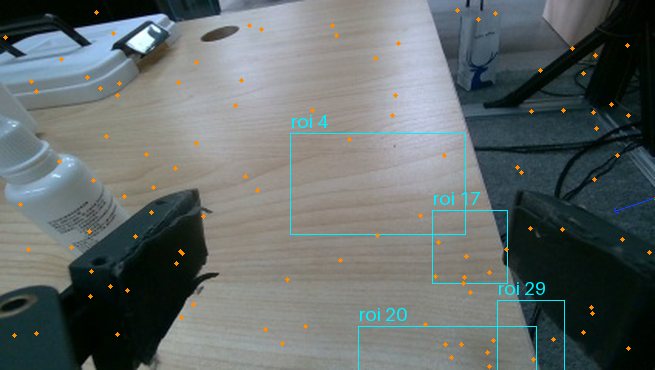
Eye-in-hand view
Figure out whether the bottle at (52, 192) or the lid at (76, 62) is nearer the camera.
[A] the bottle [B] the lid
A
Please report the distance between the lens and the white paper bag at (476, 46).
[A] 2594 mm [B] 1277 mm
B
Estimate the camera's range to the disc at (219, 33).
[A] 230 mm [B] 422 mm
B
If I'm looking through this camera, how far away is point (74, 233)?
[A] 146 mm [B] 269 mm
A
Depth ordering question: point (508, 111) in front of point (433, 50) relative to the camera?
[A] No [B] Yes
A
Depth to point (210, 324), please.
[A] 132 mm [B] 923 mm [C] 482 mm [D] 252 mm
A
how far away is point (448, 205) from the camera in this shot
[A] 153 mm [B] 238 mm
A
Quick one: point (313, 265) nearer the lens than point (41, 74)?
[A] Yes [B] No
A
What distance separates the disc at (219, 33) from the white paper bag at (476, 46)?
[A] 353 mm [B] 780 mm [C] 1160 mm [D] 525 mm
C
